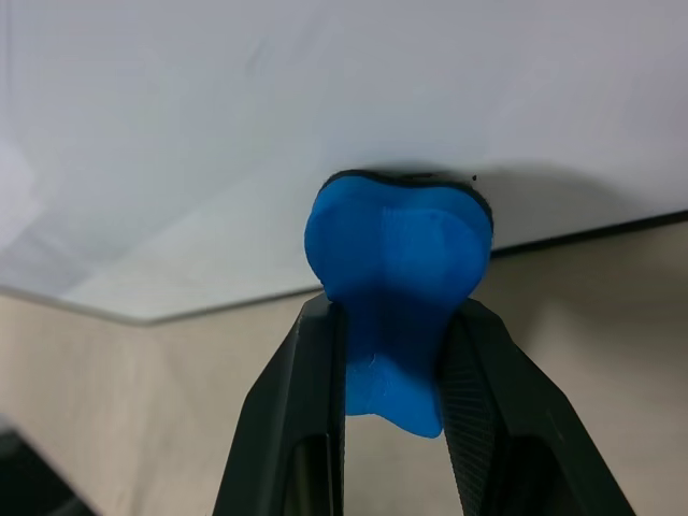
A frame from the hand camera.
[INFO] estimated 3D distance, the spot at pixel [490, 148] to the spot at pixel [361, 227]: 2.6 cm
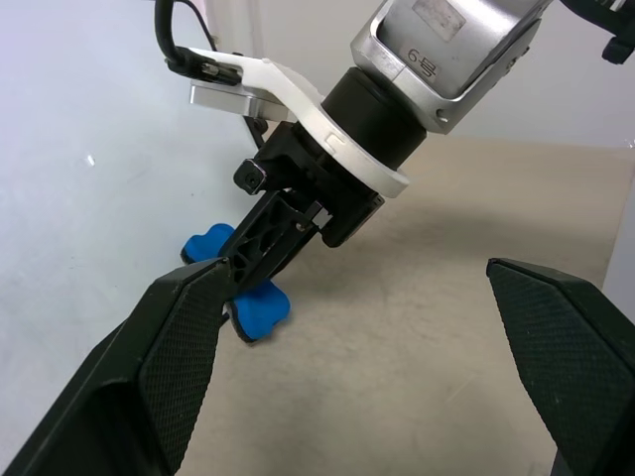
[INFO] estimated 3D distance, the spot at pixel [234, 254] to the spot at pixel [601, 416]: 15.4 cm
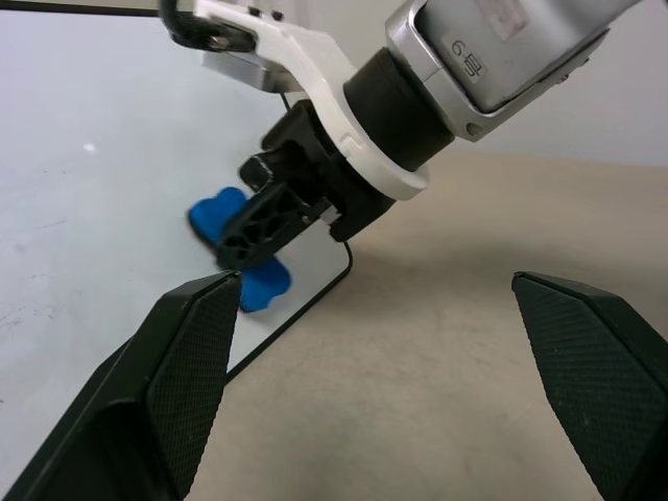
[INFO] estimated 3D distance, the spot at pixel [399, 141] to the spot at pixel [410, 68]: 2.6 cm
